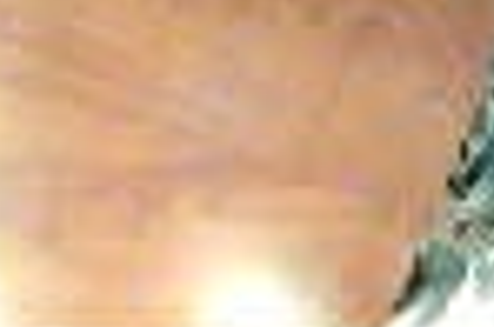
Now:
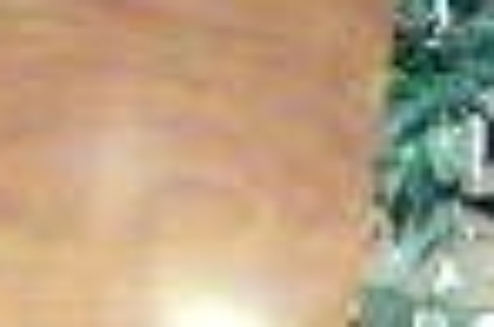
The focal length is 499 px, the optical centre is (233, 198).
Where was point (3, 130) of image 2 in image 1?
out of view
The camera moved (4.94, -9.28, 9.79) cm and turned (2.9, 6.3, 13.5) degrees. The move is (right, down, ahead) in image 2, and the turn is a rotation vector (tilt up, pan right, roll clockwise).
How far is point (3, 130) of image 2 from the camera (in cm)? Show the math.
In image 1: out of view, so can't triangulate
Depth by eye ≈ 14.2 cm
